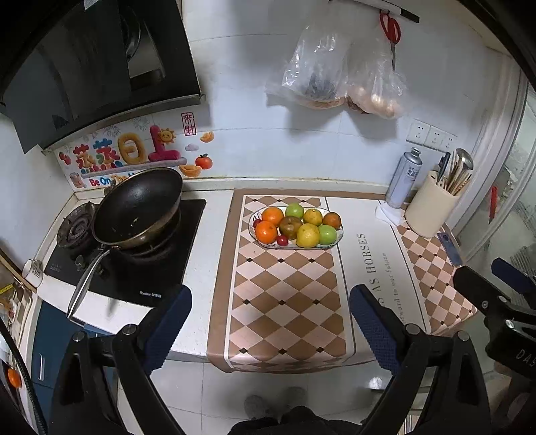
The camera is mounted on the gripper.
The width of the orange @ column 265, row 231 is two inches.
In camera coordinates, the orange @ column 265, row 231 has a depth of twenty-one inches.
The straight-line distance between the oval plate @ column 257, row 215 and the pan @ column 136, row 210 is sixteen inches.
